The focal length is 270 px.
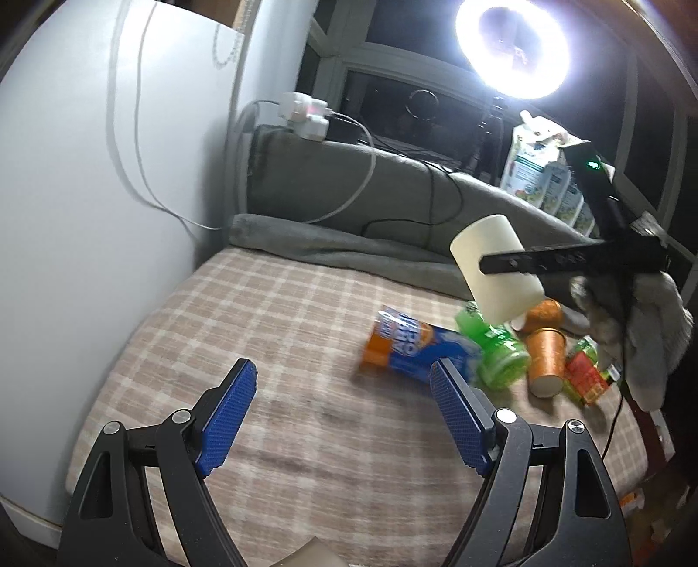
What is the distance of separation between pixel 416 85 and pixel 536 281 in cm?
110.9

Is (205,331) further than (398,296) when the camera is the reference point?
No

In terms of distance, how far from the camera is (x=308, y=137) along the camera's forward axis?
37.4 centimetres

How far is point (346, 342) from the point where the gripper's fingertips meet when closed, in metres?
0.18

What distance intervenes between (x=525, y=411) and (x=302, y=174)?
0.49 m

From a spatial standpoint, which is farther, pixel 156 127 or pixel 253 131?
pixel 253 131

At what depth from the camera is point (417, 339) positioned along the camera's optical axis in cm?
25.7

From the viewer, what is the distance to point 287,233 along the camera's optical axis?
421 mm

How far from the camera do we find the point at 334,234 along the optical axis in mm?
435

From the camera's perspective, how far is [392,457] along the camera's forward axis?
20.1cm

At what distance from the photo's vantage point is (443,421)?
241 millimetres

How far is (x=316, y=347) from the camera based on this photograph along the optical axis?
0.29 meters

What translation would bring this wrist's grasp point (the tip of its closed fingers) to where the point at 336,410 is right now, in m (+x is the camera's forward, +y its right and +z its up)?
(0.102, -0.007, -0.077)

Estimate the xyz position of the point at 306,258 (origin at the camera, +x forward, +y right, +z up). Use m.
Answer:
(0.432, -0.060, 0.052)

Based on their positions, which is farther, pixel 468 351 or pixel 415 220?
pixel 415 220

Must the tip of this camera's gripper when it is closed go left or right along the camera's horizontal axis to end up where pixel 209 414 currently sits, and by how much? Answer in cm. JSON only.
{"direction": "left", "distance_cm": 4.4}

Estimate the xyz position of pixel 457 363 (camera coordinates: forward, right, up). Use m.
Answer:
(0.243, 0.113, -0.072)

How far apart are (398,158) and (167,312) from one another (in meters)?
0.41

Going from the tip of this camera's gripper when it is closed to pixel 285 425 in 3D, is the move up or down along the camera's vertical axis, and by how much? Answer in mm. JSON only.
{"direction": "down", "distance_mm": 82}

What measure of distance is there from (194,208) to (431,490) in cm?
49.4

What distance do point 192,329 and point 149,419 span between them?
12.3 centimetres

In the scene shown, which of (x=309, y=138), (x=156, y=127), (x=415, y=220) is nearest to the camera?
(x=156, y=127)

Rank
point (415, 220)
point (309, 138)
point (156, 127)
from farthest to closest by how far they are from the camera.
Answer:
point (415, 220) > point (309, 138) > point (156, 127)

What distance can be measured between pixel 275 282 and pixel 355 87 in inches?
40.96

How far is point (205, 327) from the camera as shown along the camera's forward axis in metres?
0.28

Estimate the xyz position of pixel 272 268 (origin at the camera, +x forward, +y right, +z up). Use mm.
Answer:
(404, -111, 34)

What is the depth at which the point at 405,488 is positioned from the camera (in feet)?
0.58
